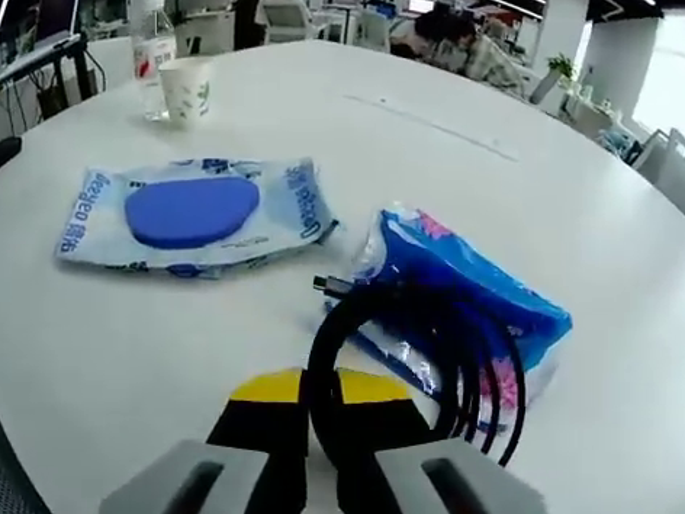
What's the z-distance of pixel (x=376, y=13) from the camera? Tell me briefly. I'd say 1.97 m.
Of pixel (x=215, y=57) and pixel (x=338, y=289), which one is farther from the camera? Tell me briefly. Pixel (x=215, y=57), it's more distant.
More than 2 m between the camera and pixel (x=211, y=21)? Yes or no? yes
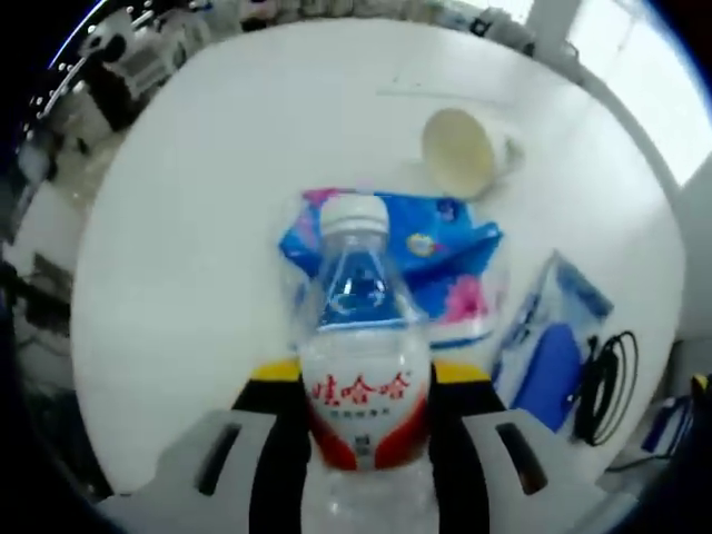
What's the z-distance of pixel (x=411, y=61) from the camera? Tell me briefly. I'd say 0.30 m.
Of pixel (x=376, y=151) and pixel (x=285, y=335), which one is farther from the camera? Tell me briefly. Pixel (x=376, y=151), it's more distant.
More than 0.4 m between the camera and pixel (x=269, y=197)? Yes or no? no
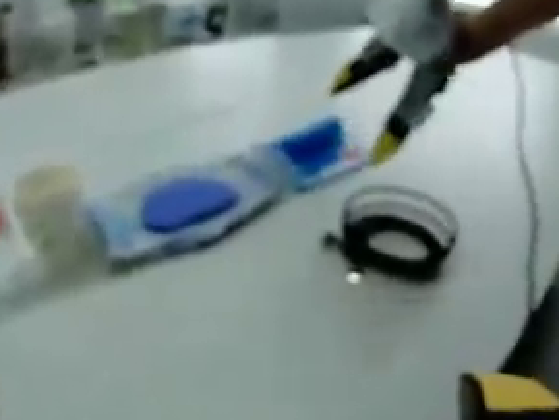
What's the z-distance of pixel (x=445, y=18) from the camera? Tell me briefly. I'd say 0.33 m.
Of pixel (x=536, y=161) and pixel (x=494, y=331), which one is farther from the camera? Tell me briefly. Pixel (x=536, y=161), it's more distant.
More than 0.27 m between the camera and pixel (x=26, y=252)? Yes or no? yes
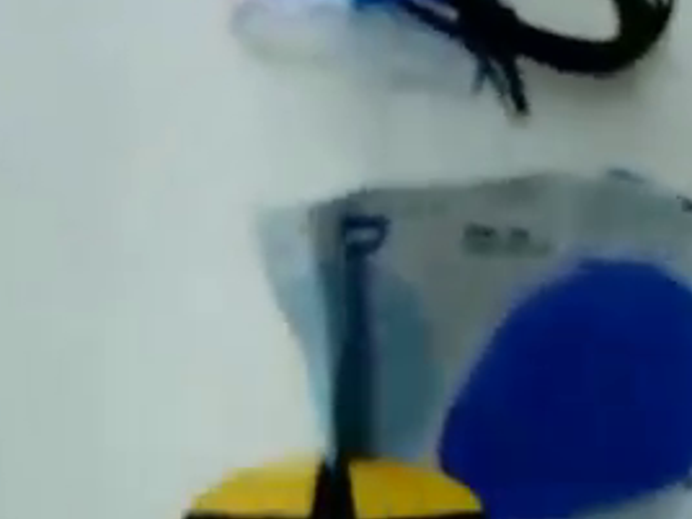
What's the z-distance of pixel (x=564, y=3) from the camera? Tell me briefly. I'd say 0.21 m.
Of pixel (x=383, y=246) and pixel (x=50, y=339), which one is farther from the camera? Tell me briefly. Pixel (x=50, y=339), it's more distant.
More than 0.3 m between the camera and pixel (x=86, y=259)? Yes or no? no
